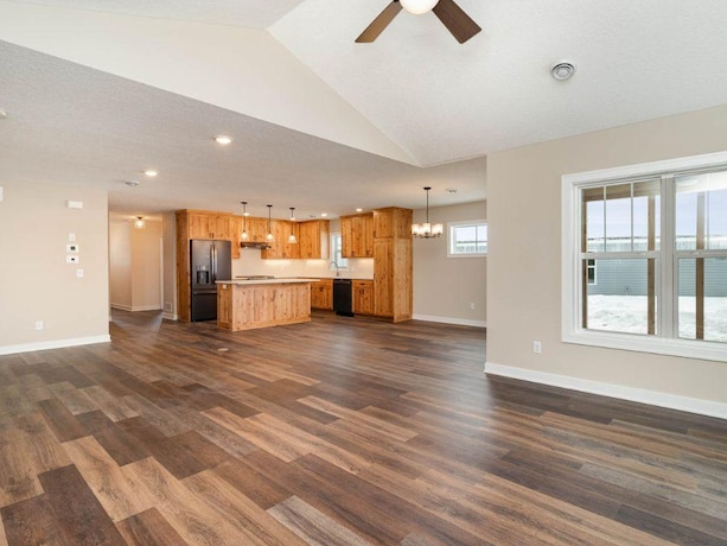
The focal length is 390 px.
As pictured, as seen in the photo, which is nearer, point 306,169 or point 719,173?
point 719,173

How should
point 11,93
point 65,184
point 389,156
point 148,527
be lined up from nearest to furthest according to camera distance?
point 148,527 → point 11,93 → point 389,156 → point 65,184

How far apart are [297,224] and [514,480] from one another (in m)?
9.85

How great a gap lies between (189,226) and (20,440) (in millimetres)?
6493

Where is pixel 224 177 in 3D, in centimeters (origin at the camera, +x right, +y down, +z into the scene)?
(-201, -138, 555)

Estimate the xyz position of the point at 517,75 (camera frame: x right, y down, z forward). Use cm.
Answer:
(131, -168, 329)

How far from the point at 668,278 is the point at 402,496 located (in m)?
3.22

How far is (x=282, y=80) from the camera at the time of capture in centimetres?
350

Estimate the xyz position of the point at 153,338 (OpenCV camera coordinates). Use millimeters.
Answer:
(-3646, 1141, 6655)

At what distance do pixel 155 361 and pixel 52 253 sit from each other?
2.72 meters

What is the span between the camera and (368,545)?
5.78 ft

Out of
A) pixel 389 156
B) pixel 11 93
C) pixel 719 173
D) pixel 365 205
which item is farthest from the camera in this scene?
pixel 365 205

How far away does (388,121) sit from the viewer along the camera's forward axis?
4249 millimetres

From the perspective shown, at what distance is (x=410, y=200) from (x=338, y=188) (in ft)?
6.22

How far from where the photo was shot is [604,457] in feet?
8.46

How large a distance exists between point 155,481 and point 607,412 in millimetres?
3502

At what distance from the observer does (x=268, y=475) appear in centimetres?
234

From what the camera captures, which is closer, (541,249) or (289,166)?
(541,249)

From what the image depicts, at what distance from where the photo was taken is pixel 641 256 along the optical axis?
3779 millimetres

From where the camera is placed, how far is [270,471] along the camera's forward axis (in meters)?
2.38

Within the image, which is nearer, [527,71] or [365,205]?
[527,71]

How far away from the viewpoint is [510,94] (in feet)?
11.5

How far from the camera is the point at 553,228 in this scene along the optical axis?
405cm
